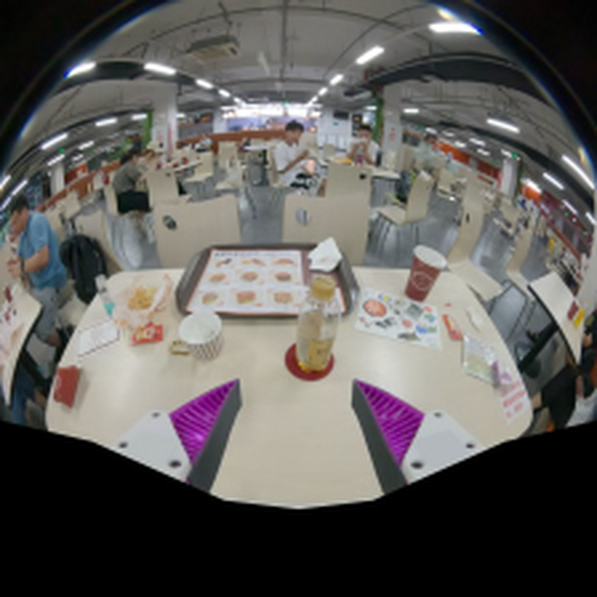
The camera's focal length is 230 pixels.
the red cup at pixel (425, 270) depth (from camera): 49 centimetres
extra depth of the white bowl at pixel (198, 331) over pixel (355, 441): 9 centimetres
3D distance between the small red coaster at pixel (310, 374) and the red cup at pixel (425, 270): 35 centimetres
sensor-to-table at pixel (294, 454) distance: 28 centimetres
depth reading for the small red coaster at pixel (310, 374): 39 centimetres
